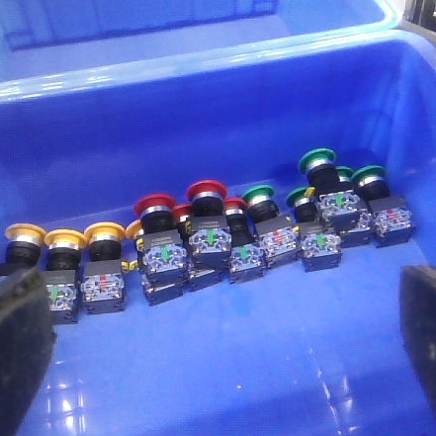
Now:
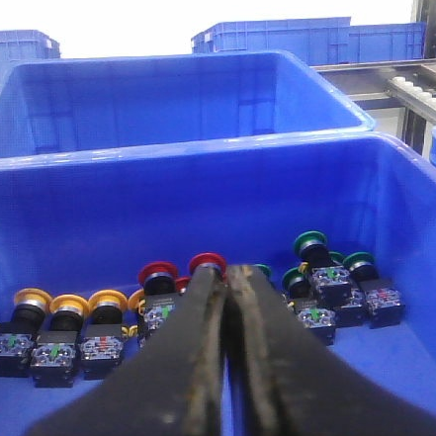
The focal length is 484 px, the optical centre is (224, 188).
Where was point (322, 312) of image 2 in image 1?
[328, 238]
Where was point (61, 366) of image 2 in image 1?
[63, 309]
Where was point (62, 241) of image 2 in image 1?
[47, 173]
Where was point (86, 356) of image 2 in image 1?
[87, 297]
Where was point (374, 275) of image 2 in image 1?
[384, 192]
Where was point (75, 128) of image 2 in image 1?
[46, 8]
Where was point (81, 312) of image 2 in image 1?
[78, 246]
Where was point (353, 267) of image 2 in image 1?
[363, 182]
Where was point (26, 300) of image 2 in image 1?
[18, 235]
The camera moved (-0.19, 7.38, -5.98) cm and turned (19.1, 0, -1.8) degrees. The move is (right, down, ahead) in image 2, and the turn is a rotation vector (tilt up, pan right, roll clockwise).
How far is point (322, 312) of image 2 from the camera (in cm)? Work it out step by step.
In image 1: (328, 238)
Lens distortion: small
With the camera's turn undone = (328, 238) rotated by (-19.1, 0, 1.8) degrees = (334, 417)
Parallax in y = 417 − 312 = 105 px
Pixels from centre = 417 − 188 = 229 px
Depth = (focal length × move down − pixels from centre × move ahead) ÷ parallax = (484 × 7.38 − 229 × (-5.98)) ÷ 105 = (3571.92 − (-1369.42)) ÷ 105 = 4941.34 ÷ 105 = 47.1 cm
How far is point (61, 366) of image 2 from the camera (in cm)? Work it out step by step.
In image 1: (63, 309)
Lens distortion: small
With the camera's turn undone = (63, 309) rotated by (-19.1, 0, 1.8) degrees = (31, 497)
Parallax in y = 497 − 366 = 131 px
Pixels from centre = 497 − 188 = 309 px
Depth = (focal length × move down − pixels from centre × move ahead) ÷ parallax = (484 × 7.38 − 309 × (-5.98)) ÷ 131 = (3571.92 − (-1847.82)) ÷ 131 = 5419.74 ÷ 131 = 41.4 cm
